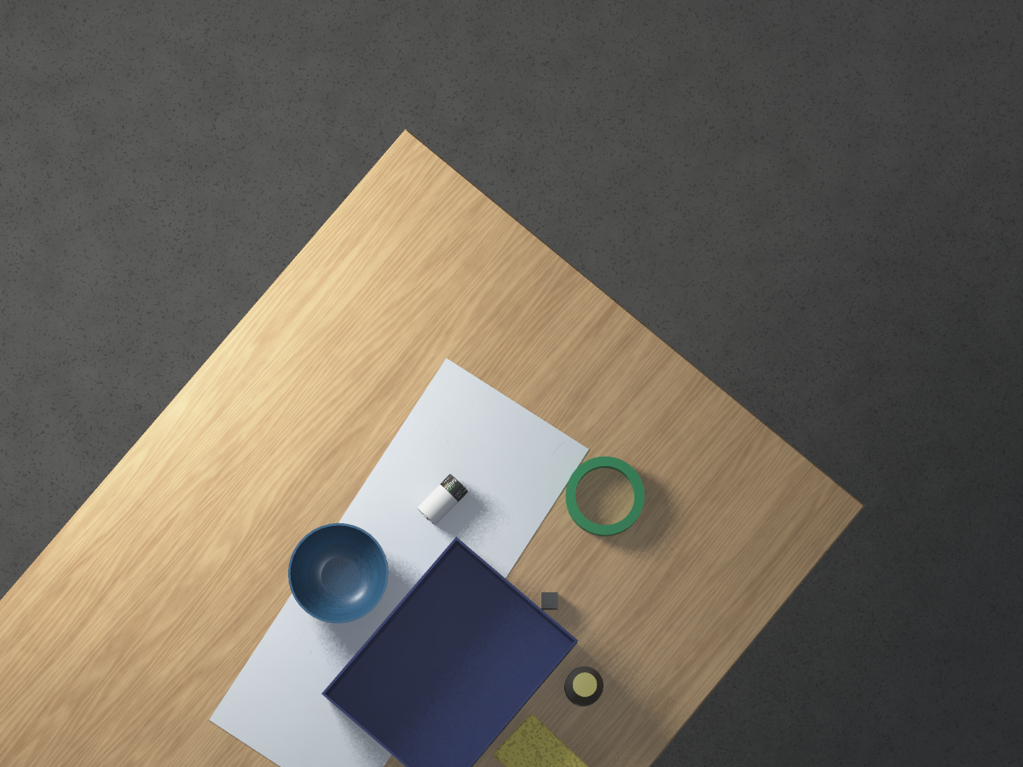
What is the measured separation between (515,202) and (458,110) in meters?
0.18

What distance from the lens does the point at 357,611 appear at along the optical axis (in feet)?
12.47

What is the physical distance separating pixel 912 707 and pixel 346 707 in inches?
50.12

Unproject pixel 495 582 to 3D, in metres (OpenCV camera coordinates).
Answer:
(-0.020, 0.255, 3.826)

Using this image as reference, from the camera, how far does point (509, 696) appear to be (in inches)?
149.85

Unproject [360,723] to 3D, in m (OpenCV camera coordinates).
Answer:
(-0.192, 0.430, 3.787)

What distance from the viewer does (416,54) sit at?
16.067 feet

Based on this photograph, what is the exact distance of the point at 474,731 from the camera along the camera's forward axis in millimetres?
3800

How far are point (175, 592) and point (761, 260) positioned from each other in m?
1.40

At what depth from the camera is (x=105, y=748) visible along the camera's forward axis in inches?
149.68

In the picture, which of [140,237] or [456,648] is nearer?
[456,648]

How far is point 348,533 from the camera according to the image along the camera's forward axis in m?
3.81

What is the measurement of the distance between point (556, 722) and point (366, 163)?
1.36m

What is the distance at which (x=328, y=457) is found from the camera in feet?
12.64

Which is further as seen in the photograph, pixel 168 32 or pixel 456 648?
pixel 168 32

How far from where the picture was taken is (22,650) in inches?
150.36
